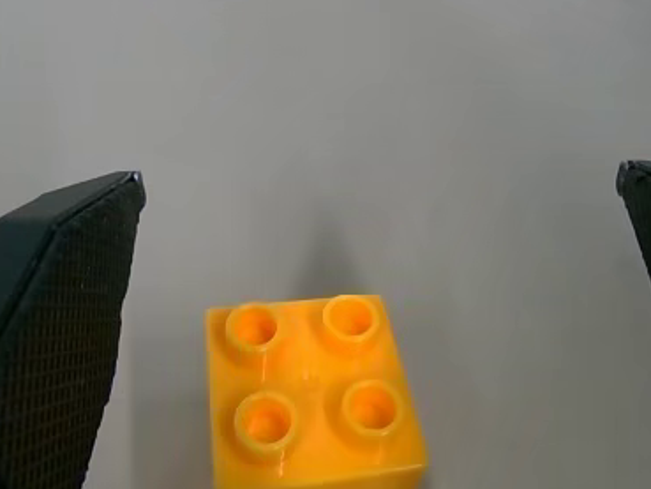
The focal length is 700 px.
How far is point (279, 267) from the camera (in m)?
0.18
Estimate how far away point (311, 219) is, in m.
0.19
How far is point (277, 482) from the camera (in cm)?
10.8
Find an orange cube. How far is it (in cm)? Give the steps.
Position in the image: (309, 431)
Edge pixels: (210, 440), (420, 431)
Span in pixels = √((420 − 210)² + (440 − 431)²) = 210 px
True span ≈ 3.5 cm
Depth = focal length × true span ÷ span in pixels = 700 × 3.5 ÷ 210 = 11.7 cm
